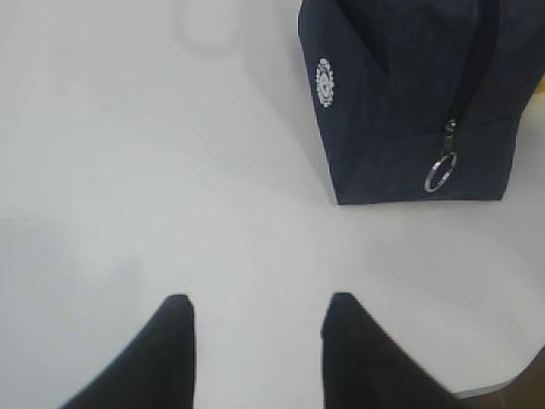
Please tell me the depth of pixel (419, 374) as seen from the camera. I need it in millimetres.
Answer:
89
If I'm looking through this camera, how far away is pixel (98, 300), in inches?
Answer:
15.1
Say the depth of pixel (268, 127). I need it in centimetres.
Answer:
46.9
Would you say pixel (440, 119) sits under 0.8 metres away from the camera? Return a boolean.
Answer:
true
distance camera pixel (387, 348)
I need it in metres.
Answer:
0.095
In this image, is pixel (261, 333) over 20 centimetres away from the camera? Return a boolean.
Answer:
true
